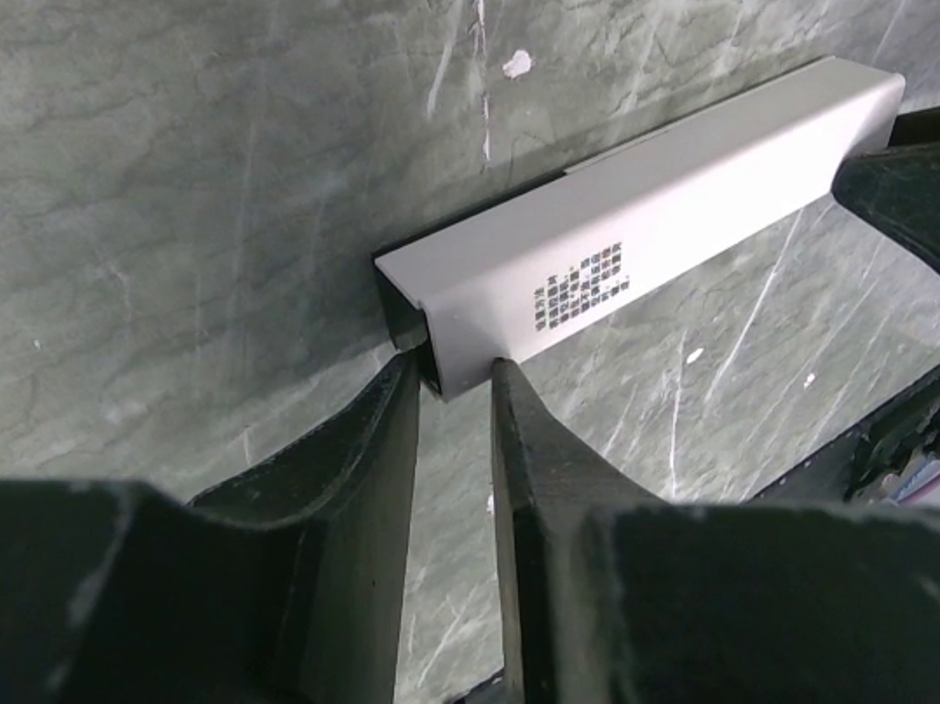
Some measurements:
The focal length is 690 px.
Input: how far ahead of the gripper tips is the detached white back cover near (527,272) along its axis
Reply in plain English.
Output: The approach-axis offset between the TCP and the detached white back cover near (527,272) is 1.0 centimetres.
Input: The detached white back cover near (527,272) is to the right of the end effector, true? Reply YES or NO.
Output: YES
